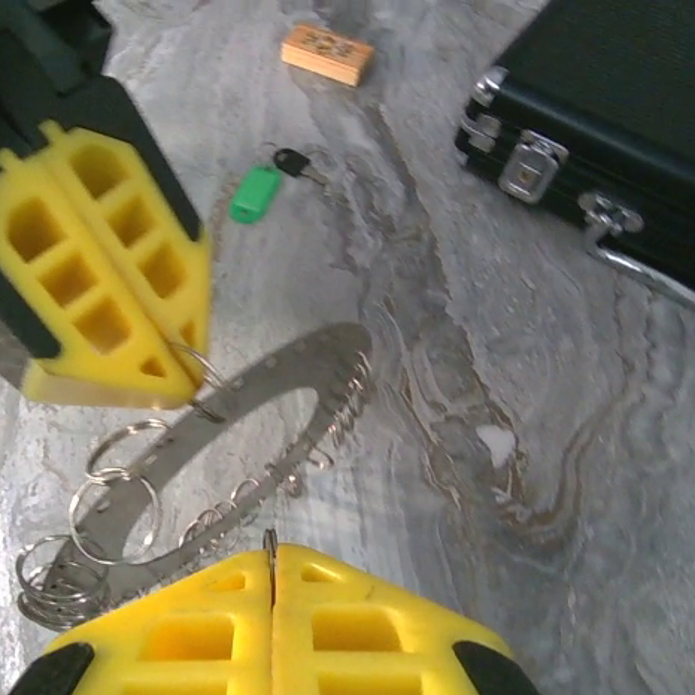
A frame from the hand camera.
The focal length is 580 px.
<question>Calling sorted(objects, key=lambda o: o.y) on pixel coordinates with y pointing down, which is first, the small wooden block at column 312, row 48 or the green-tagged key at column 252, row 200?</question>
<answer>the small wooden block</answer>
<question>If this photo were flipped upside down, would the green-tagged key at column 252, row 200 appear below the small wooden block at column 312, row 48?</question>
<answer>no</answer>
